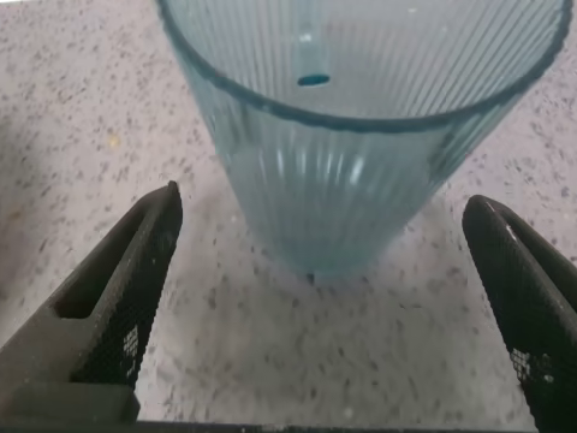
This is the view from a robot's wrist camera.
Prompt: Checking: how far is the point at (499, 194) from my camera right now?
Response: approximately 17.8 cm

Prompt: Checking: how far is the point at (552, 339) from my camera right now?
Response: approximately 8.0 cm

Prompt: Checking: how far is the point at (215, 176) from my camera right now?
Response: approximately 18.2 cm

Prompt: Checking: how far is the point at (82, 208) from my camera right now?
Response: approximately 17.6 cm

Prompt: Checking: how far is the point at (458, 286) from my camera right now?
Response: approximately 16.0 cm

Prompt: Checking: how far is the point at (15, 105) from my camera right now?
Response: approximately 20.1 cm

